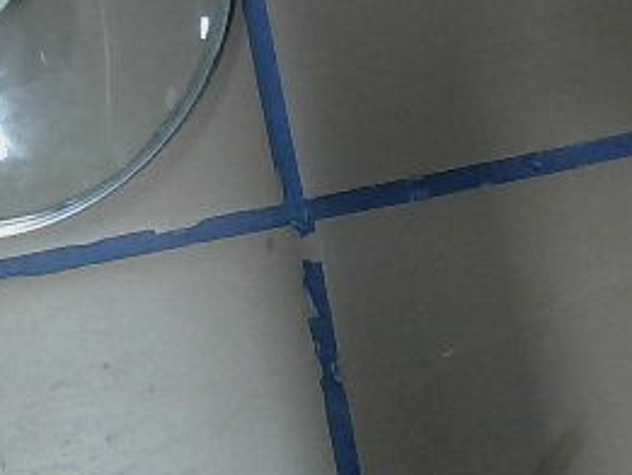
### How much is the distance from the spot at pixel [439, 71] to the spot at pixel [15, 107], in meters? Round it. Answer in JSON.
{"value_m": 0.18}

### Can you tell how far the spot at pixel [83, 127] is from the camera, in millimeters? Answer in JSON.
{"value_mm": 479}

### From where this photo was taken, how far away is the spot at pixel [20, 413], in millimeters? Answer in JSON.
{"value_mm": 487}

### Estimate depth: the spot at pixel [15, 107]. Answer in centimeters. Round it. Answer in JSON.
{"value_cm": 48}

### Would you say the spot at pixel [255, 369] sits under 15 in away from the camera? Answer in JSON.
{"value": false}

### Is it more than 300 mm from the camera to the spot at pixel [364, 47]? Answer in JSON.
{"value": true}

